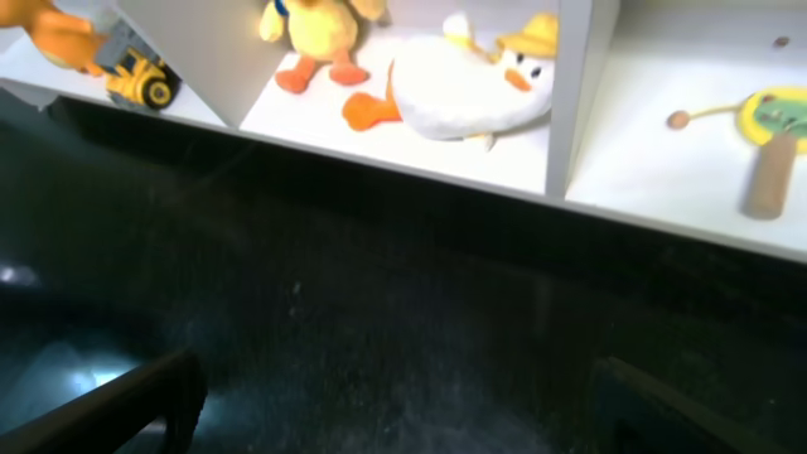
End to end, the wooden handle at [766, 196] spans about 5.7 centimetres.
